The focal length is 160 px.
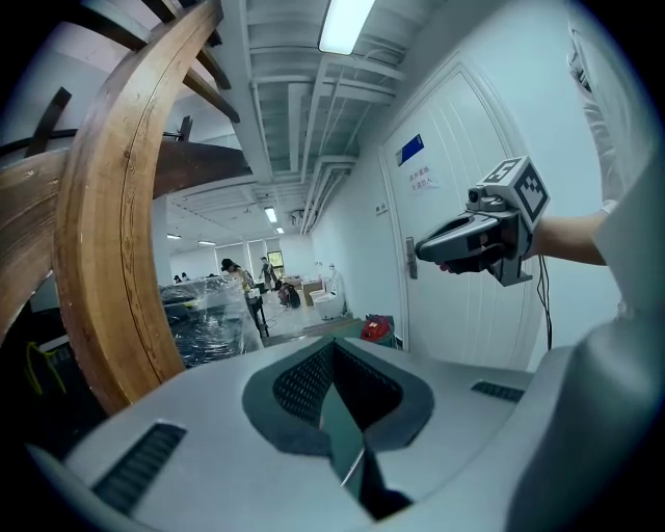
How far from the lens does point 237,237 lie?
460.7 centimetres

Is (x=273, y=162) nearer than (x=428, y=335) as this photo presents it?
No

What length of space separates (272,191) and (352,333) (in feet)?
10.613

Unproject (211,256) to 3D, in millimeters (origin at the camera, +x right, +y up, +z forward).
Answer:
(-4014, 206, 4438)

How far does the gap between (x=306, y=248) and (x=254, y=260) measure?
1720 mm

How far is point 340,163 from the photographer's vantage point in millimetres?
1898

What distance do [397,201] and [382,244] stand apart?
0.531m

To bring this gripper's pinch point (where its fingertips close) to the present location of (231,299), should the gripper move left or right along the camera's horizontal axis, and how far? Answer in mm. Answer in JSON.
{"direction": "left", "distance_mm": 559}

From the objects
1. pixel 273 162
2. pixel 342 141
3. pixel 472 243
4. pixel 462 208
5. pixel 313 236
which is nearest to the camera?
pixel 472 243

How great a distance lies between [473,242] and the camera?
142 millimetres

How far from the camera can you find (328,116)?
1.124m

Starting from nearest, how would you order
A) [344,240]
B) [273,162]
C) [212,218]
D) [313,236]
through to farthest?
[273,162] → [344,240] → [212,218] → [313,236]

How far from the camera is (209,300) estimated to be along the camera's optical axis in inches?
23.25

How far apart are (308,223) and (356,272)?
255.9cm

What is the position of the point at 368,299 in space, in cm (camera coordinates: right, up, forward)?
(53.4, -56.2, 228.1)

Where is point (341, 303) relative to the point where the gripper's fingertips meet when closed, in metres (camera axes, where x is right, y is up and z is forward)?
(0.187, -0.887, 3.351)

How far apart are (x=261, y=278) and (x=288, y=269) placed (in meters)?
0.943

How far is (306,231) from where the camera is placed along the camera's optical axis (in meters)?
4.768

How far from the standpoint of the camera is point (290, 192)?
11.218ft

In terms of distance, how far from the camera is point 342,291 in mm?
3594

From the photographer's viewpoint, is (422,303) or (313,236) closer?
(422,303)

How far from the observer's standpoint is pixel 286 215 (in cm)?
436.7

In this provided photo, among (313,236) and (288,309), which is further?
(313,236)

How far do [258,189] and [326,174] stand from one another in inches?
67.06

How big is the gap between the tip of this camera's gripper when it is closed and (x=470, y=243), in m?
0.170

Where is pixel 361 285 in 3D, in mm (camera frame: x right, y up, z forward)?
(457, -369, 2483)

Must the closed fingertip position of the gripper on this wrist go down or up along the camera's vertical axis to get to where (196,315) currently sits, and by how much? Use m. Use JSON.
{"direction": "down", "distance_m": 0.176}
